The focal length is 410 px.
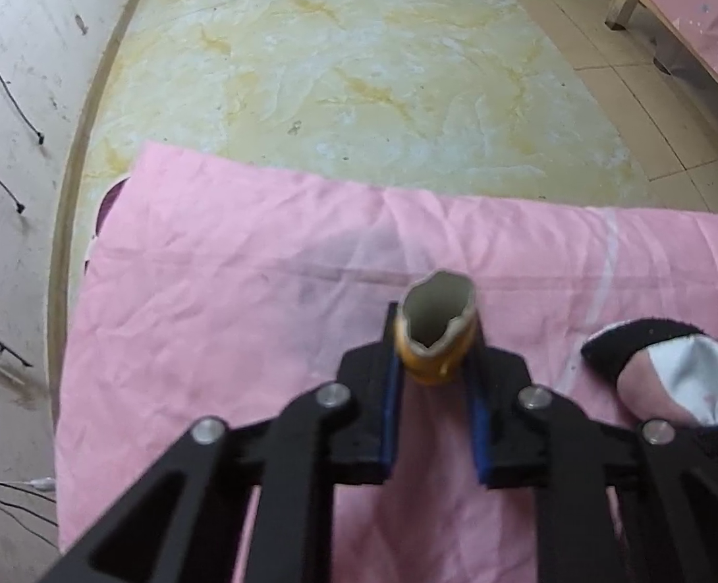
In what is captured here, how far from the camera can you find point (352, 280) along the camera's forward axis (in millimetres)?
134

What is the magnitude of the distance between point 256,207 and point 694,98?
1702 mm

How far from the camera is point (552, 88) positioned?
1094mm

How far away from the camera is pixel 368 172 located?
1.043m

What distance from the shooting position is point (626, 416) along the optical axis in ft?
0.361

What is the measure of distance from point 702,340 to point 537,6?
1774 millimetres

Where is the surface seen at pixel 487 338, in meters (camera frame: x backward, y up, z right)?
(-0.123, -0.015, 0.040)

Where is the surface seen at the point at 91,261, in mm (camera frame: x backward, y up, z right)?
(-147, 7, -116)

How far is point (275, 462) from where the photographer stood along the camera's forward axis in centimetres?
6.8

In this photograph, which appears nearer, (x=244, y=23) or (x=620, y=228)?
(x=620, y=228)

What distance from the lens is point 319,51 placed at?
1.222 metres

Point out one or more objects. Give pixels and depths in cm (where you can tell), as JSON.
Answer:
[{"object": "orange spool", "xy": [437, 336]}, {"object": "yellow-veined marble floor", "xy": [360, 73], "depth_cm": 117.1}]

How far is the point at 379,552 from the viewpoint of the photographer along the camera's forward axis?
0.348ft

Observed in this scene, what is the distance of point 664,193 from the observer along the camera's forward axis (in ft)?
3.078

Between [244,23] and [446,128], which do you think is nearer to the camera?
[446,128]

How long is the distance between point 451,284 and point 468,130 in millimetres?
1104

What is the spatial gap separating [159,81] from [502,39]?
1300 mm

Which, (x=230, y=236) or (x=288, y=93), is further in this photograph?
(x=288, y=93)
